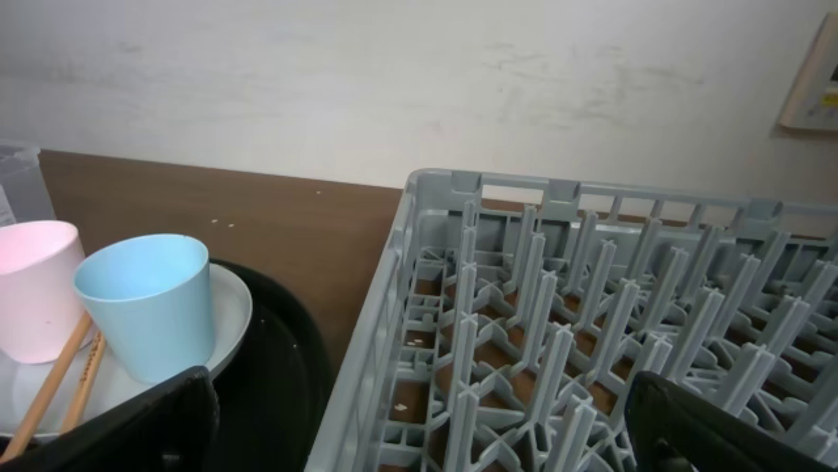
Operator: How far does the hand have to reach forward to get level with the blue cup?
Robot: 19.2 centimetres
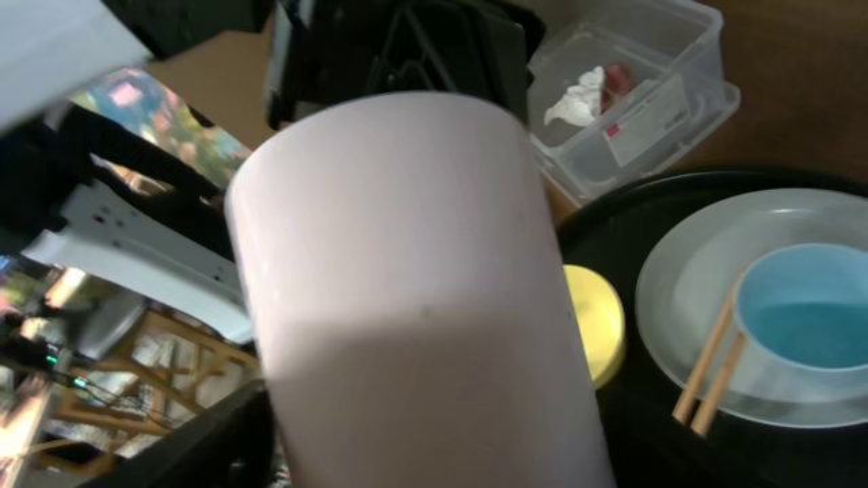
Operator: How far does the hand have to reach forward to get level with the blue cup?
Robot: 17.1 centimetres
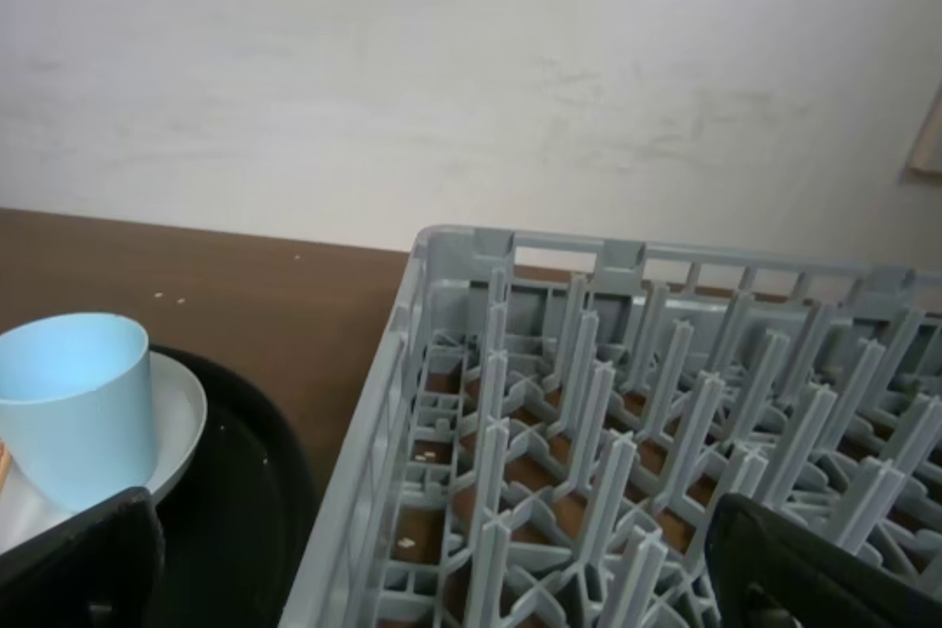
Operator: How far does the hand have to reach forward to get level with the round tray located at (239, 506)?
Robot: 16.5 centimetres
